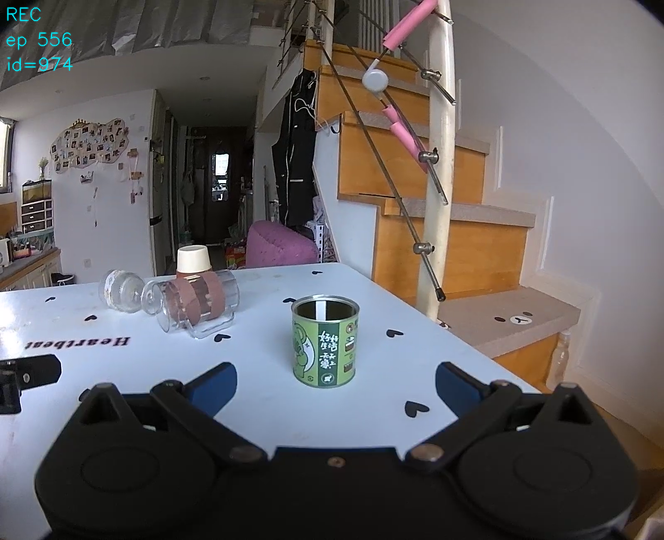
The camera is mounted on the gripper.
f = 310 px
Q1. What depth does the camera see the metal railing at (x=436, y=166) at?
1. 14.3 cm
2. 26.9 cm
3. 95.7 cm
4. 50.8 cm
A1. 4

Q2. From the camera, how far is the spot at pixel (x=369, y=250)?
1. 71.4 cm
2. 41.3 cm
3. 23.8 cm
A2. 1

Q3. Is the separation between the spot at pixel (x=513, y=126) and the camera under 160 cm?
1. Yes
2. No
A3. 1

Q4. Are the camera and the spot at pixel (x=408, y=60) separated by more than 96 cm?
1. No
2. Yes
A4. 2

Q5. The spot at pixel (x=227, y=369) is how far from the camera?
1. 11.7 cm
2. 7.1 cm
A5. 1

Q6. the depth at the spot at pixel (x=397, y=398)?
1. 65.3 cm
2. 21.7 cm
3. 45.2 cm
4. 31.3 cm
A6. 4

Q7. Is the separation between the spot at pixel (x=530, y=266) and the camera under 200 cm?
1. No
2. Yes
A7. 2

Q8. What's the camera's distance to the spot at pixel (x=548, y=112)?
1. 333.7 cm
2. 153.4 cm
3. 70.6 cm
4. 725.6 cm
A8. 3

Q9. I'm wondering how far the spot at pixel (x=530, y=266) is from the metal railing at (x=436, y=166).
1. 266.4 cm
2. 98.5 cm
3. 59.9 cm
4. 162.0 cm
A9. 3

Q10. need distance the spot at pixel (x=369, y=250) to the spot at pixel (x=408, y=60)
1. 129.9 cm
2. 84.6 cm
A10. 1

